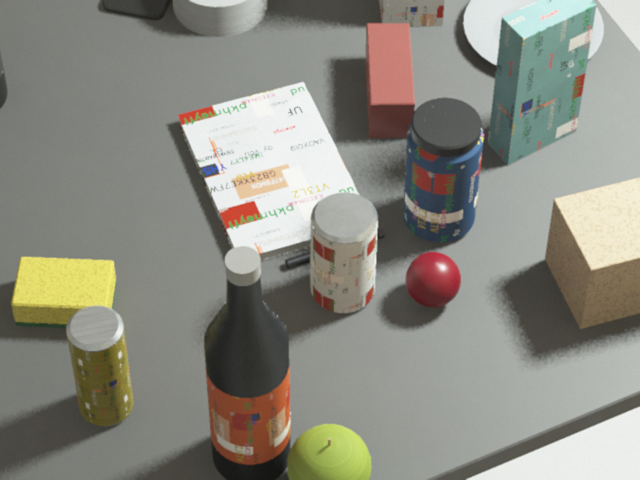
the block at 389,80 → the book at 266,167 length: 0.17 m
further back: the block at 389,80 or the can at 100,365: The block
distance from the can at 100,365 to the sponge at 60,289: 0.17 m
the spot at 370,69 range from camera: 2.07 m
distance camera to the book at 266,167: 2.04 m
